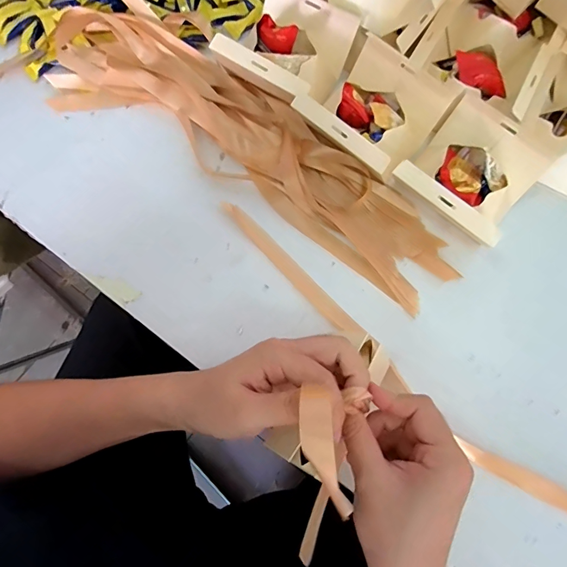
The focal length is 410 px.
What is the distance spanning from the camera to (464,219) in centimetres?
42.2

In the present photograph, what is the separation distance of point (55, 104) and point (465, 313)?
537mm

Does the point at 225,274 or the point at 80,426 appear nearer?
the point at 80,426

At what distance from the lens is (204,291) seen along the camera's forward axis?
1.451ft

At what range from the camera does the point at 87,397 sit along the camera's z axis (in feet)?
1.13

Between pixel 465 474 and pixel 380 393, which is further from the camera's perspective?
pixel 380 393

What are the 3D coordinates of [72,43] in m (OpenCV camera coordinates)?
(-0.261, -0.297, 0.505)

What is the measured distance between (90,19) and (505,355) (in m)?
0.62

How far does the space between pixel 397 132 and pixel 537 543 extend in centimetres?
43.3

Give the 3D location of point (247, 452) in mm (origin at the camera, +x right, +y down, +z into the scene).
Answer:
(-91, 423, 1024)

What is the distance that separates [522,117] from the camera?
46.2 centimetres

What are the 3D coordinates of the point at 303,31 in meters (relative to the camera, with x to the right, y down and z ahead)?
(0.026, -0.321, 0.520)

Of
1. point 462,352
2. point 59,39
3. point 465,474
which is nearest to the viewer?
point 465,474

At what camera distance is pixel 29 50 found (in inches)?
20.13

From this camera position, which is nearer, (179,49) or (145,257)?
(145,257)

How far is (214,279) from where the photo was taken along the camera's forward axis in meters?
0.45

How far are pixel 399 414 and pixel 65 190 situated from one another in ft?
1.40

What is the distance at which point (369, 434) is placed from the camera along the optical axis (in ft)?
1.01

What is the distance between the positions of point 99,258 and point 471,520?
1.491ft

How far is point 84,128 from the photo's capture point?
49.5 centimetres

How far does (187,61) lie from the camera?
0.50m

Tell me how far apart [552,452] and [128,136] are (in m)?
0.59

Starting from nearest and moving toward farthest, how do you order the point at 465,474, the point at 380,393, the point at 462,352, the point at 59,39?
the point at 465,474 < the point at 380,393 < the point at 462,352 < the point at 59,39
